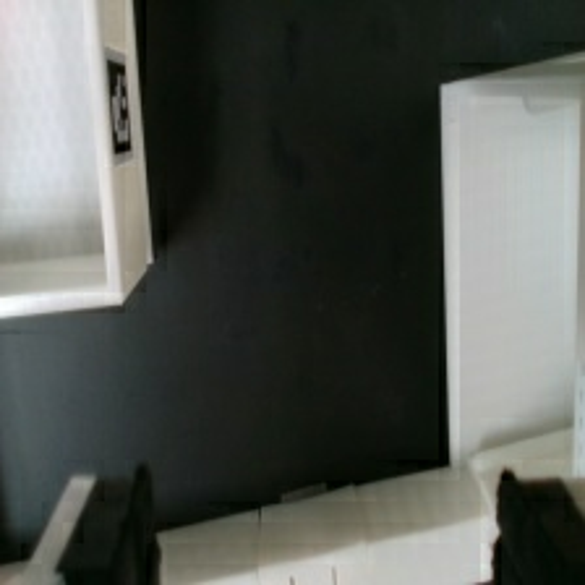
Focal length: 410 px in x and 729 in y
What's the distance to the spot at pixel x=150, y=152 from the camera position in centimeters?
19.4
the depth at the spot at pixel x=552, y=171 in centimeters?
20.6
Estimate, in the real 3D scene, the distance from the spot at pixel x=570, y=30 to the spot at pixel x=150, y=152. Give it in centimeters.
20.2
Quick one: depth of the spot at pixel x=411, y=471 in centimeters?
22.5
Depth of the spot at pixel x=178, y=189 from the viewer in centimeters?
19.7
